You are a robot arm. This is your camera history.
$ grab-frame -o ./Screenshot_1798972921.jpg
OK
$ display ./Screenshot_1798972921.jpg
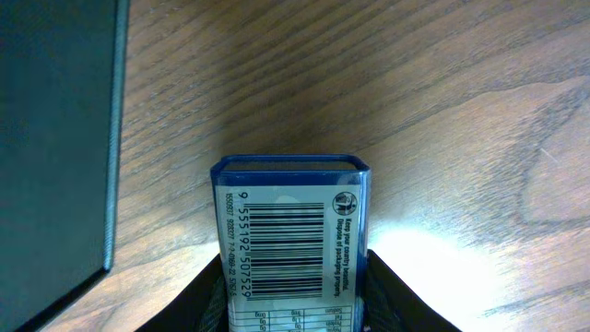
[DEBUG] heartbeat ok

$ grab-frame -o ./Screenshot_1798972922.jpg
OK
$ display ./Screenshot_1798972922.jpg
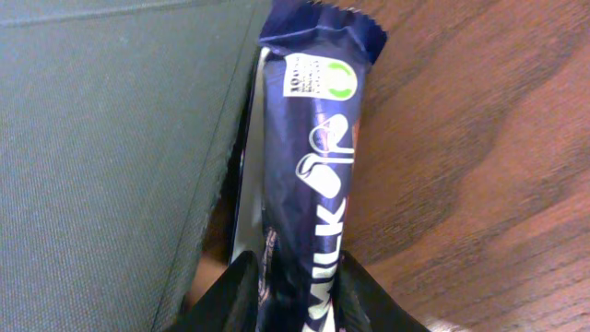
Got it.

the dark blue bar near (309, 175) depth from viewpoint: 2.9 in
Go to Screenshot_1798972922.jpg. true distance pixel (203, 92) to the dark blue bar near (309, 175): 2.4 in
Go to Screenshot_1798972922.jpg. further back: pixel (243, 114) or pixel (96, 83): Pixel (96, 83)
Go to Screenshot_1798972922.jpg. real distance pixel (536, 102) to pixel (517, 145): 0.5 in
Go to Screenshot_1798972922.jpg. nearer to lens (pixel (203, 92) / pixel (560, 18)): Pixel (560, 18)
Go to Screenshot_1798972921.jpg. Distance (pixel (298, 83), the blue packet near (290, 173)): 1.8 in
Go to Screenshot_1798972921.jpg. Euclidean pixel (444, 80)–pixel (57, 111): 4.8 in
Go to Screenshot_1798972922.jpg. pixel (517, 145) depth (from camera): 3.2 in
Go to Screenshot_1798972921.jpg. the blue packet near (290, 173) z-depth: 2.7 in
